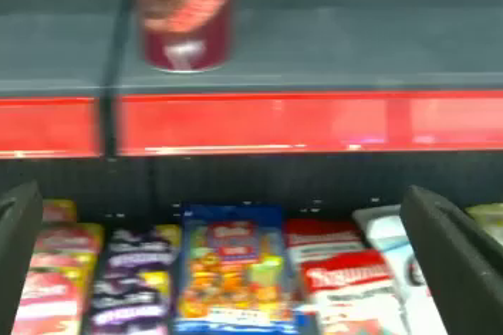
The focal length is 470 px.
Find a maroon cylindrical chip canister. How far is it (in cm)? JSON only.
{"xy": [189, 14], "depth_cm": 29.9}
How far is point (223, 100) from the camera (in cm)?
30.9
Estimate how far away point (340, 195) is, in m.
0.779
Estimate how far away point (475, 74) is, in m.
0.323
